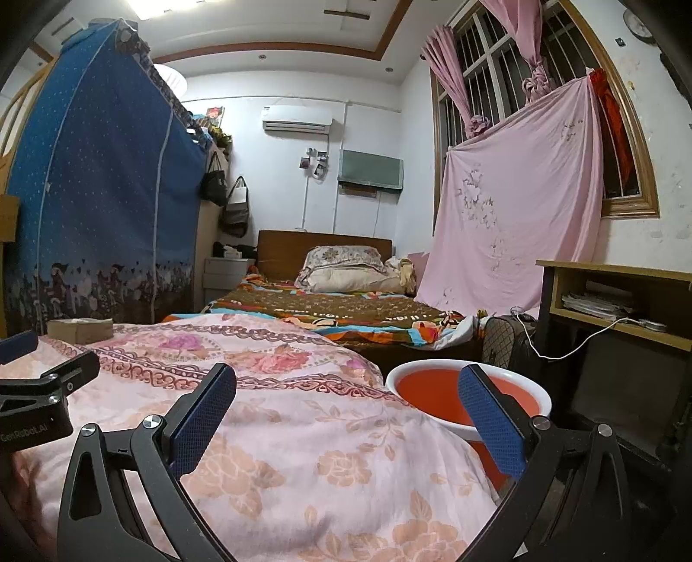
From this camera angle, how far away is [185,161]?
1413 millimetres

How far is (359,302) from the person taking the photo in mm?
1747

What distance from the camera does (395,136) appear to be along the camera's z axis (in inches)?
110.88

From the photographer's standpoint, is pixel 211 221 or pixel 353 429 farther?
pixel 211 221

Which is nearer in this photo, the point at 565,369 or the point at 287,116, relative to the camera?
the point at 565,369

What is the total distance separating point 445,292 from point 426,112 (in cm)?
180.9

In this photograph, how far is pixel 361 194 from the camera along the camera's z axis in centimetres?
283.1

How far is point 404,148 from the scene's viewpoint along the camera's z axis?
2.710 m

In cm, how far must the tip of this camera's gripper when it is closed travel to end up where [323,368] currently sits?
19.0

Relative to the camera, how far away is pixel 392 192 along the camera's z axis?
287.9 centimetres

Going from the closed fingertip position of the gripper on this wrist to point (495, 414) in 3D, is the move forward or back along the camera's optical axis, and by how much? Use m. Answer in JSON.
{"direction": "back", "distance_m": 0.054}

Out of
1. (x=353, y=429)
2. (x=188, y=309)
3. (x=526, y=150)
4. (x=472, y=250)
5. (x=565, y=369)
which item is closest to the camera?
(x=353, y=429)

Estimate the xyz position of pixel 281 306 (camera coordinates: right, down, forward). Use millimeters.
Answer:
(-339, 96, 1436)

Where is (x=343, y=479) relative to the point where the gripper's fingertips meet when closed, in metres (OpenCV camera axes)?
(-0.001, 0.083, 0.007)

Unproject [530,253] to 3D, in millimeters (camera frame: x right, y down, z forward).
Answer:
(893, -171, 1041)

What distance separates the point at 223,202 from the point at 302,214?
89.0 cm

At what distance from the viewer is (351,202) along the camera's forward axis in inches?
111.21

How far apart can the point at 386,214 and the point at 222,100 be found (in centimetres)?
251.0

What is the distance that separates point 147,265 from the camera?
111.4 cm

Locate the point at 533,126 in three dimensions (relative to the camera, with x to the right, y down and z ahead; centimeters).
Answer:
(98.1, -84.3, 91.7)

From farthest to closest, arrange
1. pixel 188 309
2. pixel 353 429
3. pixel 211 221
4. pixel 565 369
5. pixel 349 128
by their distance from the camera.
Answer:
pixel 349 128 > pixel 211 221 > pixel 188 309 > pixel 565 369 > pixel 353 429

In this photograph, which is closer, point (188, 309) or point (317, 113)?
point (188, 309)

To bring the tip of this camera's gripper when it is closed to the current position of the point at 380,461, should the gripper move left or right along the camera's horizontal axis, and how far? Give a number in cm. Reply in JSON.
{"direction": "right", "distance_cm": 2.5}

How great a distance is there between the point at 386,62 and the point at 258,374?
3.577 metres

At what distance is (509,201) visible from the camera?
1195 mm

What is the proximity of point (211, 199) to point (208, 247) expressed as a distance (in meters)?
0.513

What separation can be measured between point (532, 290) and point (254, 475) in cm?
127.9
